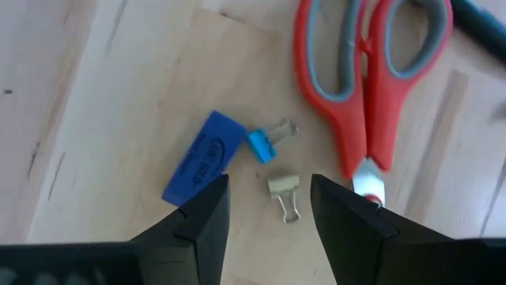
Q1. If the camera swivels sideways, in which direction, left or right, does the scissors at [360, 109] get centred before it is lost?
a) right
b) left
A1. a)

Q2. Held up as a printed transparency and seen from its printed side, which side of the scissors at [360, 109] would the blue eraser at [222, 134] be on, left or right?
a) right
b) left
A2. b)

